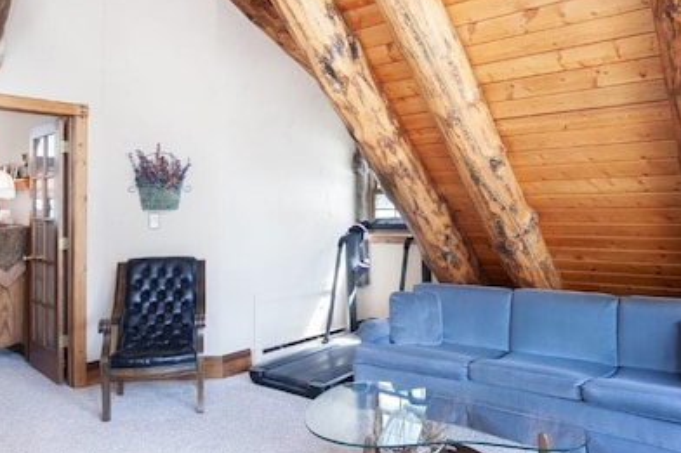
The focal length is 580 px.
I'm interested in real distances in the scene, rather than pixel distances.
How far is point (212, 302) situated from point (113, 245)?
0.88 meters

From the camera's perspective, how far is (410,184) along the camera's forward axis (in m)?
3.99

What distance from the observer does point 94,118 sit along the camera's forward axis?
4.37m

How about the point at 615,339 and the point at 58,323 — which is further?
the point at 58,323

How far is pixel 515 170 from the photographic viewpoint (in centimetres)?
361

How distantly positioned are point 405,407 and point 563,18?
2034 mm

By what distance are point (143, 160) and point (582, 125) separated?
3.16 metres

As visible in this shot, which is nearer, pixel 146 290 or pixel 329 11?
pixel 329 11

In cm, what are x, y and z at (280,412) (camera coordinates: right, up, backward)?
(-39, -123, -385)

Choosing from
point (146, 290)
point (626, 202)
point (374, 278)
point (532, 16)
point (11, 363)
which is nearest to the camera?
point (532, 16)

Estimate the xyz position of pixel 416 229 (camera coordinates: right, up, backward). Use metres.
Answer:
(0.57, -0.02, -4.33)

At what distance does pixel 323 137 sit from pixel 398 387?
3.06 metres

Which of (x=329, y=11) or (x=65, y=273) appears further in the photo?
(x=65, y=273)

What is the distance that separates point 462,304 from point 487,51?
1.85m

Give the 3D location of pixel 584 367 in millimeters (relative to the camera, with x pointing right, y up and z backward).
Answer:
(1473, -848, -3496)

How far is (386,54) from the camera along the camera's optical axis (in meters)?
3.42

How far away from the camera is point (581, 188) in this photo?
350cm

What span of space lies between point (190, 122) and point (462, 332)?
2.66m

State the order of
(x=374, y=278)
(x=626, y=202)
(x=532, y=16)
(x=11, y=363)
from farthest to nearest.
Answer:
(x=374, y=278), (x=11, y=363), (x=626, y=202), (x=532, y=16)

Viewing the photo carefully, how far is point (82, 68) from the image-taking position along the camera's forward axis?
169 inches

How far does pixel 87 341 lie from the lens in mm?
4404

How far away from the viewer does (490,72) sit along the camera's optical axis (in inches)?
123

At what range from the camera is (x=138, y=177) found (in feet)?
14.8
